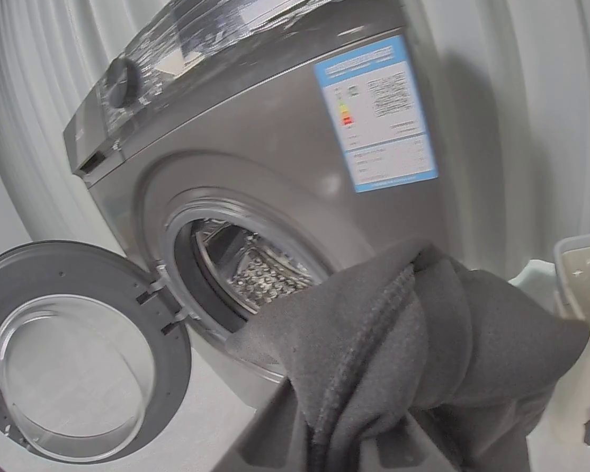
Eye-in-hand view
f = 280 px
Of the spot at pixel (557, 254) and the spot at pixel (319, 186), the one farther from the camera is the spot at pixel (557, 254).
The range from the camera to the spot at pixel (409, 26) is 15.0 centimeters.
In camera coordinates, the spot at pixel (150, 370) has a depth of 48.3 centimeters.
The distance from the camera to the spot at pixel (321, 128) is 21.3 centimeters.
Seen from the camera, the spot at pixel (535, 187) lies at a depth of 61.6 centimeters.
